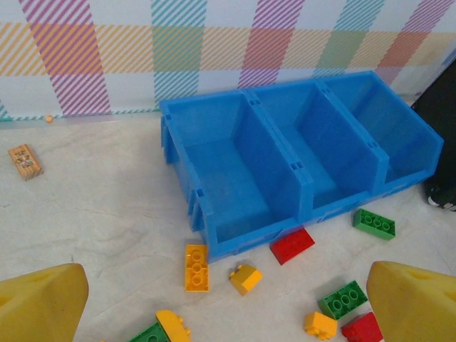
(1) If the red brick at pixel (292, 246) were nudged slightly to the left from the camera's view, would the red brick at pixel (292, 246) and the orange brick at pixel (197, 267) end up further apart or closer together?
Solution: Closer together.
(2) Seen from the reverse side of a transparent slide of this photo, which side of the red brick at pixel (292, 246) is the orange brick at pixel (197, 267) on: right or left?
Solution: Right.
